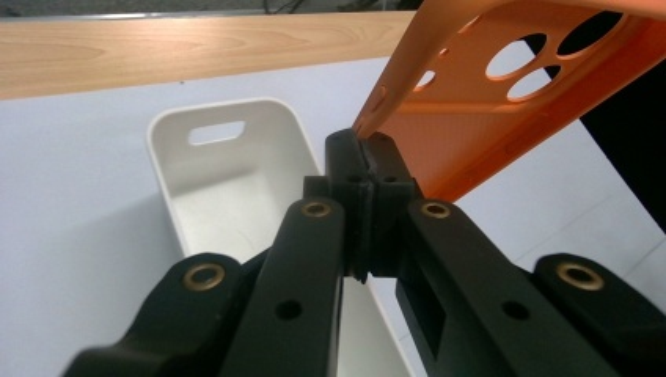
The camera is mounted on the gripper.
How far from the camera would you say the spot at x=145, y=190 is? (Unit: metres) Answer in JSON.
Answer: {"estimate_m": 0.27}
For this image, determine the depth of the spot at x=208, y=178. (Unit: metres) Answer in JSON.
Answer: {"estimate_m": 0.29}
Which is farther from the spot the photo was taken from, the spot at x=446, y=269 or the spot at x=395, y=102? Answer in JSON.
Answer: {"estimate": "spot at x=395, y=102"}
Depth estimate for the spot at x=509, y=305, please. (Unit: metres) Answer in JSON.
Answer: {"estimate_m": 0.06}
